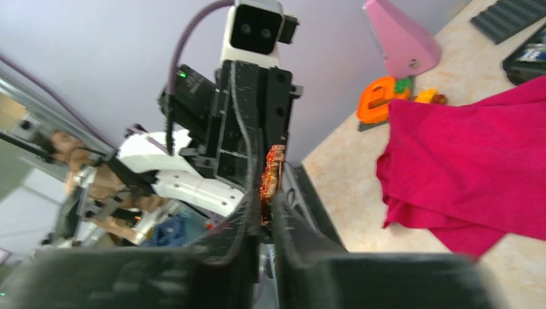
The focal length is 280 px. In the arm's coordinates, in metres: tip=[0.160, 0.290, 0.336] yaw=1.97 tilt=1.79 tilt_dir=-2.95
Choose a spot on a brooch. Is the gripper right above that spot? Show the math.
Brooch: at (273, 169)
Going straight down, the gripper lands: below the picture
Error right in the picture ≈ 0.010 m
Error up in the picture ≈ 0.006 m
Picture right, in the arm's axes = (cos(yaw), sin(yaw)) = (cos(1.97), sin(1.97)) = (-0.389, 0.921)
Picture up, in the arm's axes = (-sin(yaw), cos(yaw)) = (-0.921, -0.389)
Move = error right × picture right + error up × picture up = 0.010 × (-0.389, 0.921) + 0.006 × (-0.921, -0.389) = (-0.009, 0.007) m
Target = tip + move = (0.160, 0.290) + (-0.009, 0.007) = (0.151, 0.297) m
Distance to move = √((-0.009)² + 0.007²) = 0.011 m
Lined up (within 0.02 m)? 0.011 < 0.02, so yes
